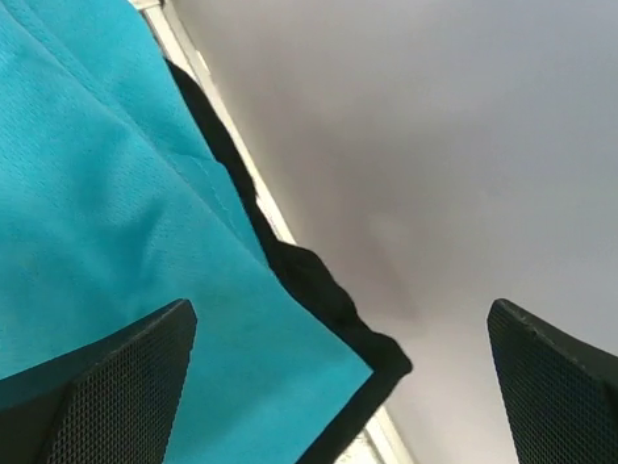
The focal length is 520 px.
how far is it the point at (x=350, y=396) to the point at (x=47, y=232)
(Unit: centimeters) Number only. 12.8
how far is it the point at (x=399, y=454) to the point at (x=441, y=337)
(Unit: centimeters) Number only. 12.3
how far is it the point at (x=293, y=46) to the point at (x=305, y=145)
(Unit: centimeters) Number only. 4.8
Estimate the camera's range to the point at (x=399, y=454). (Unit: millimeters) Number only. 332
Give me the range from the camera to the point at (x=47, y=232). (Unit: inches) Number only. 6.6
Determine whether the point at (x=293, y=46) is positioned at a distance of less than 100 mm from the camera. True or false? false
